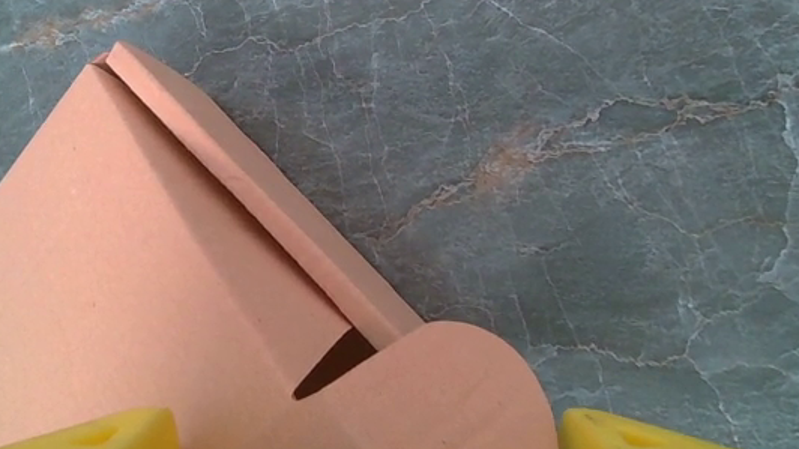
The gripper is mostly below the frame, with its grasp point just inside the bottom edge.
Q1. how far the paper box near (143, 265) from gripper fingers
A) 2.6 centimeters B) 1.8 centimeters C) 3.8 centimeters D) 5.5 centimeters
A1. D) 5.5 centimeters

